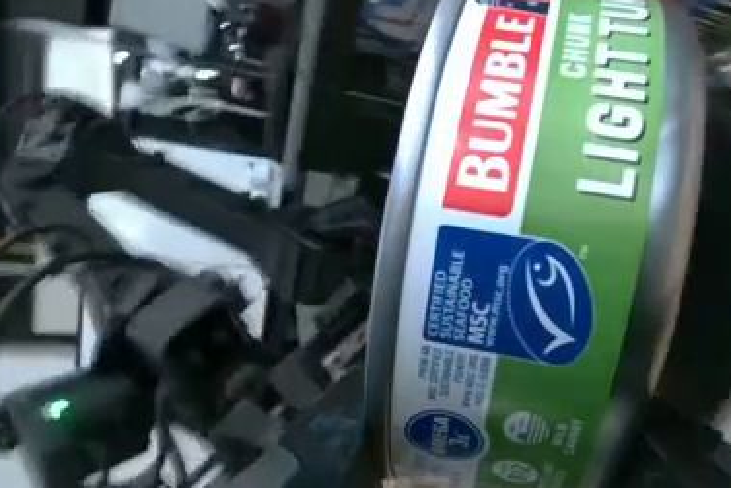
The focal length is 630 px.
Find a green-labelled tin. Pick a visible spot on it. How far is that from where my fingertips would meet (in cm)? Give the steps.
Where the fingertips would meet: pixel (490, 390), depth ≈ 10.9 cm
Green-labelled tin: pixel (545, 181), depth ≈ 7.5 cm
Forward = object depth − fingertip depth = 7.5 − 10.9 = -3.4 cm
Right of the fingertips ≈ 0.3 cm
Down from the fingertips ≈ -3.1 cm
Total distance = √(forward² + right² + down²) = √((-3.4)² + 0.3² + (-3.1)²) = 4.6 cm
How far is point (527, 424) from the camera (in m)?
0.08
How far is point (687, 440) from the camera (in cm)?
7.6
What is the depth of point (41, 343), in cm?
276.7
